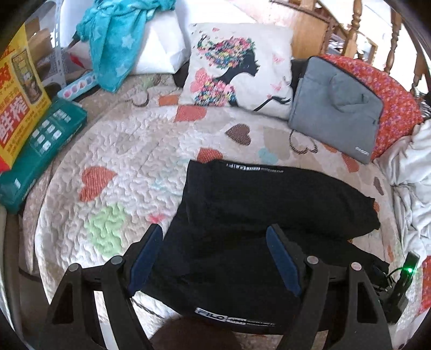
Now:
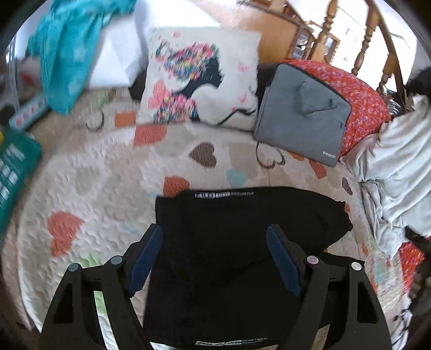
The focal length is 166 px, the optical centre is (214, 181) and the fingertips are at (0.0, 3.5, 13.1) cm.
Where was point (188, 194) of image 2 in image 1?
[220, 163]
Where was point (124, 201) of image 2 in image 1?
[158, 163]
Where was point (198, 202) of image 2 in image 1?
[228, 172]
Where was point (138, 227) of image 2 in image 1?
[167, 185]
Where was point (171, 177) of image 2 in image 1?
[206, 148]
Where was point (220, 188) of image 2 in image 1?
[252, 163]
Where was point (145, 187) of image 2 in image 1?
[180, 154]
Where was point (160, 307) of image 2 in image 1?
[169, 260]
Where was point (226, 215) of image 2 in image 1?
[253, 185]
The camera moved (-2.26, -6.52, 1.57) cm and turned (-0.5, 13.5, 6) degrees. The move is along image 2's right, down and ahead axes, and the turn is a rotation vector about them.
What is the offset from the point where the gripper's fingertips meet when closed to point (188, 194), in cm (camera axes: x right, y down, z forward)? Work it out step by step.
In image 1: (220, 163)
Lens distortion: small
With the camera's turn undone = (220, 163) rotated by (0.5, -13.5, -6) degrees = (178, 163)
Parallax in y = 163 − 194 = -31 px
Pixels from centre = 163 − 181 = -18 px
Depth = (focal length × move down − pixels from centre × move ahead) / parallax = (166 × (-6.52) − (-18) × 1.57) / (-31) = (-1082.32 − (-28.26)) / (-31) = -1054.06 / (-31) = 34.0 cm
Right of the camera ≈ -5.4 cm
Down from the camera ≈ 2.8 cm
Offset = (right, down, depth) − fingertips = (-5.4, 2.8, 34.0) − (0.0, 3.5, 13.1) = (-5.4, -0.7, 20.9) cm
Between the fingers? no
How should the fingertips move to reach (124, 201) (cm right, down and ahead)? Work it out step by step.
In image 1: (158, 163)
Lens distortion: too large to triangulate
Depth by eye ≈ 29.0 cm
Right of the camera ≈ -17.8 cm
Down from the camera ≈ 4.0 cm
Offset = (right, down, depth) − fingertips = (-17.8, 4.0, 29.0) − (0.0, 3.5, 13.1) = (-17.8, 0.5, 15.9) cm
Between the fingers? no
